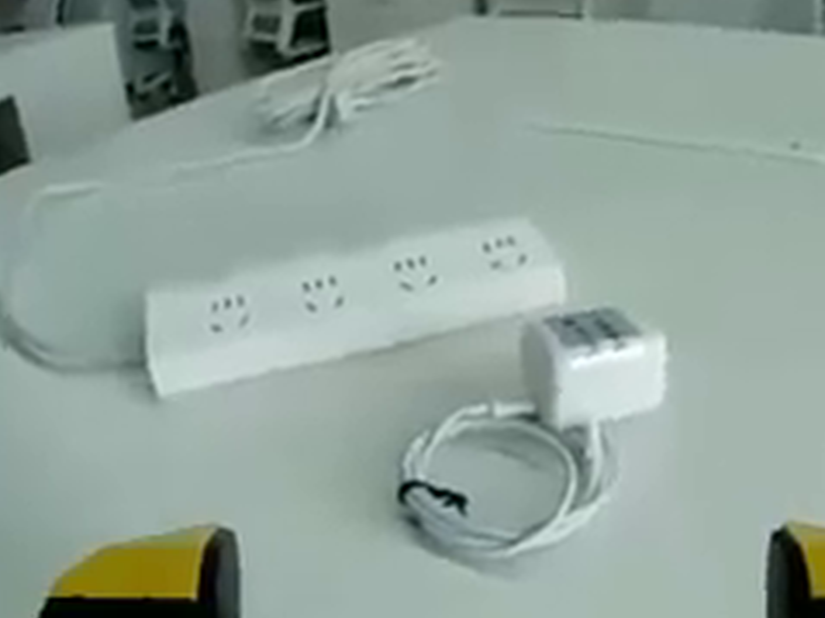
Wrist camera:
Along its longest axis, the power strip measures 20 centimetres.
